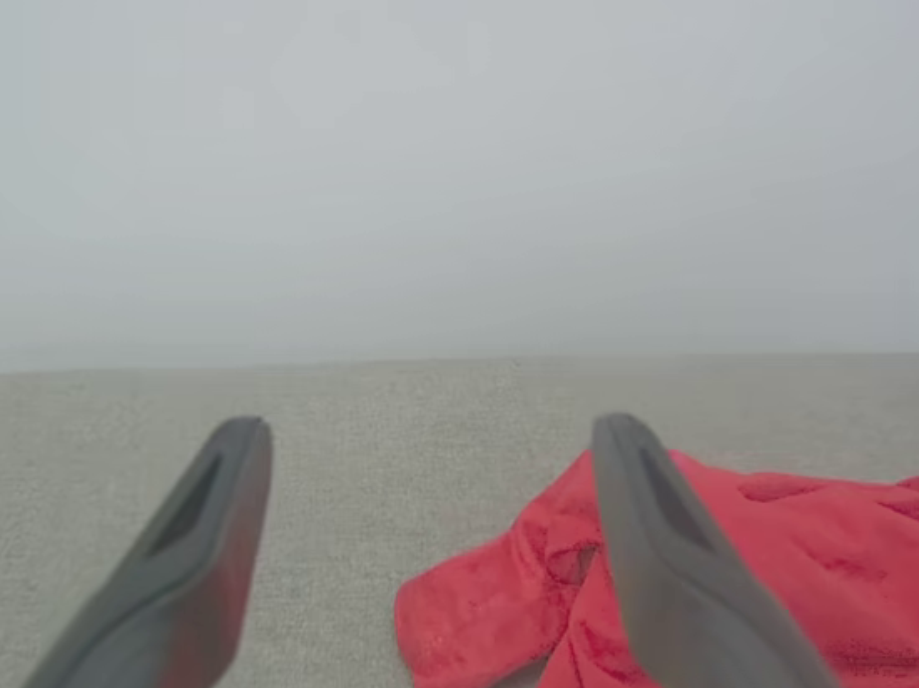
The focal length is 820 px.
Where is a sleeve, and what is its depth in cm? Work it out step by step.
Location: (487, 607)
Endpoints: (481, 547), (553, 647)
Apparent size = √((553 − 481)² + (647 − 547)²) = 123 px
True size ≈ 4.5 cm
Depth = focal length × true size / apparent size = 820 × 4.5 / 123 = 30.0 cm
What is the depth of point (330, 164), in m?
0.633
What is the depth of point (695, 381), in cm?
49.5
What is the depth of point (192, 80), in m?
0.595
